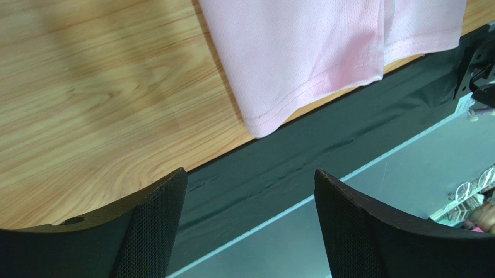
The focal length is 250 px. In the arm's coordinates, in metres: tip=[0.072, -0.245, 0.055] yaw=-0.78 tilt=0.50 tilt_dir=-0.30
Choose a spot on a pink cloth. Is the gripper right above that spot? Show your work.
Pink cloth: pixel (304, 48)
Spot straight below the gripper: (220, 129)
Gap right in the picture ≈ 0.064 m
Gap up in the picture ≈ 0.052 m
Picture right, in the arm's axes = (cos(yaw), sin(yaw)) = (cos(-0.78), sin(-0.78)) = (0.711, -0.703)
Picture up, in the arm's axes = (-sin(yaw), cos(yaw)) = (0.703, 0.711)
Move = gap right × picture right + gap up × picture up = 0.064 × (0.711, -0.703) + 0.052 × (0.703, 0.711) = (0.082, -0.008) m
Goal = tip + move = (0.072, -0.245) + (0.082, -0.008) = (0.154, -0.253) m
Length of the move = √(0.082² + (-0.008)²) = 0.082 m
Lined up (within 0.02 m)? 0.082 ≥ 0.02, so no
